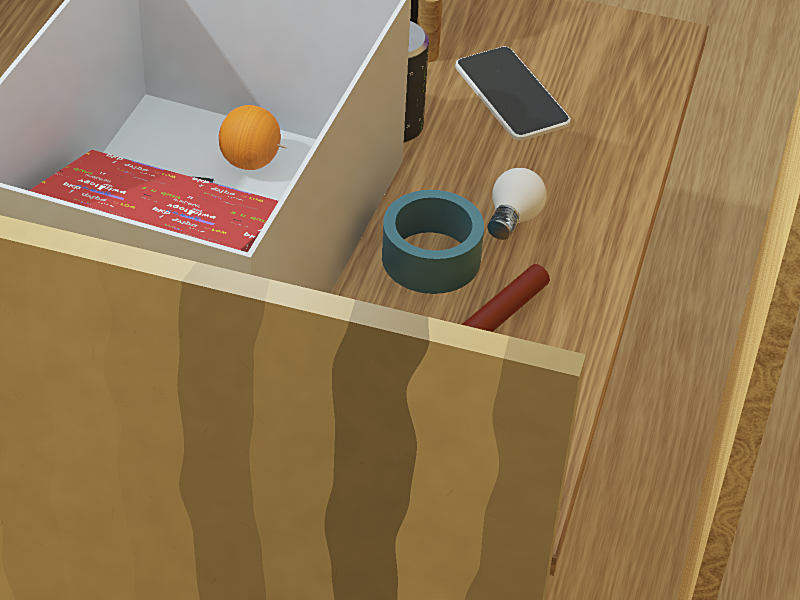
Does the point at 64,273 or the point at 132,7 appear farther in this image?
the point at 132,7

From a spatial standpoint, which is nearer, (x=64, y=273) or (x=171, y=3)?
(x=64, y=273)

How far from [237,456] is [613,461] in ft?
3.901

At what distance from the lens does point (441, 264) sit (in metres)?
1.740

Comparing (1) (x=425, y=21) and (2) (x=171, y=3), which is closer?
(2) (x=171, y=3)

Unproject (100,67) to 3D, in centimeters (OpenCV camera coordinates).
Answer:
(-30.4, -23.6, 182.6)

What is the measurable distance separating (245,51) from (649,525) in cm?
86.9

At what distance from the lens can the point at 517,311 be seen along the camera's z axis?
69.13 inches

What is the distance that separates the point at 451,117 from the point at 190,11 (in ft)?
1.006

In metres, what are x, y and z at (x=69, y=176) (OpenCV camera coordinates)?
(-0.318, -0.119, 1.735)

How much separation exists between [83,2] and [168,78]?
0.667 feet

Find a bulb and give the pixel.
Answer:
(515, 201)

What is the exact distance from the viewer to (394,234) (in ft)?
5.759

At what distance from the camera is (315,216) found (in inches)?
64.38

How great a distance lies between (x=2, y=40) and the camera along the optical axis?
2.022m

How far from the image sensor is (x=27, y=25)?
80.42 inches

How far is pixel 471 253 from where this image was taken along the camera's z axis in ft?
5.746

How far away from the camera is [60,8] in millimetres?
1705
